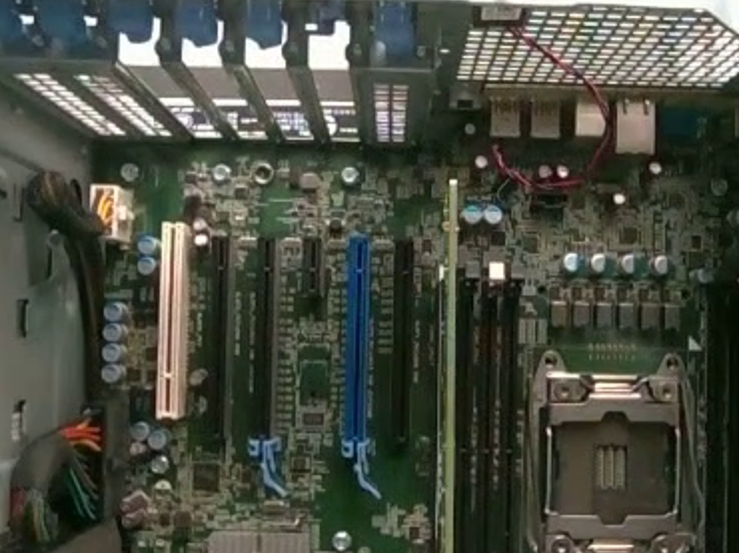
Query: From the camera, how far is the empty CPU socket @ (608, 458)? In centimetres, please.
Result: approx. 34.9 cm
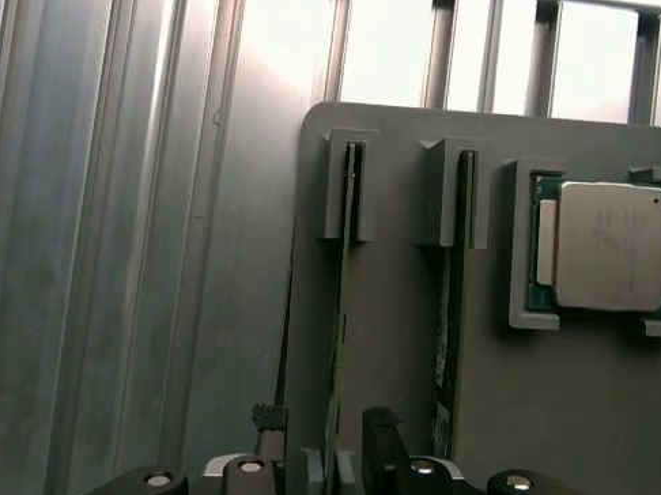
Query: From the camera, how far is the surface at (596, 65)? In centimetres, please.
Result: approx. 20.5 cm
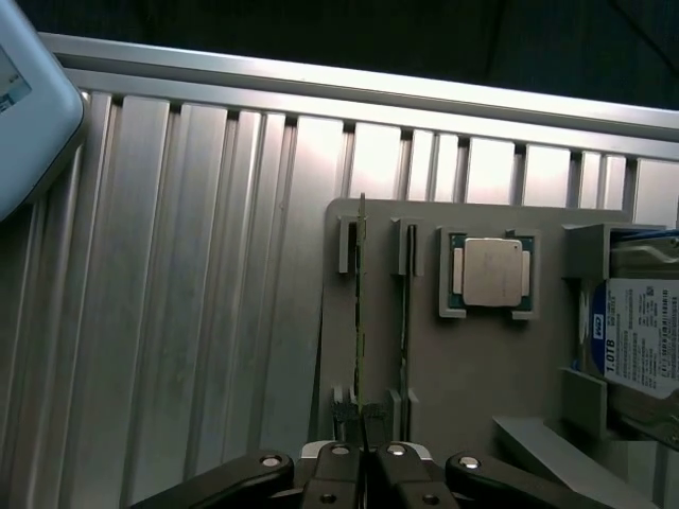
Query: From the camera, how far is the surface at (376, 20)? In centimetres, please.
Result: approx. 116.3 cm
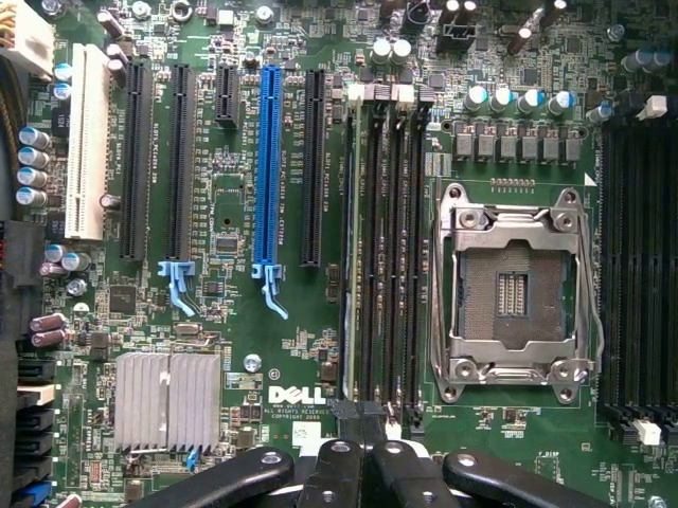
Query: From the camera, how far is the ram @ (349, 242)? In centimetres, please.
Result: approx. 19.3 cm
